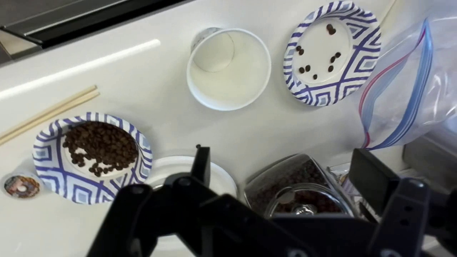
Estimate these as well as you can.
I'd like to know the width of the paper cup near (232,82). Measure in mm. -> About 126mm, judging by the image.
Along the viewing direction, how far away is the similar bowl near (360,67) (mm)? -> The camera is 406mm from the similar bowl near (360,67).
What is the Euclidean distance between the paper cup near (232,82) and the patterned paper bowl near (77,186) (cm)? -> I'd say 27.7cm.
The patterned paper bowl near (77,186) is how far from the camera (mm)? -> Its depth is about 387mm.
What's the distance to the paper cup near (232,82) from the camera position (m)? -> 0.398m.
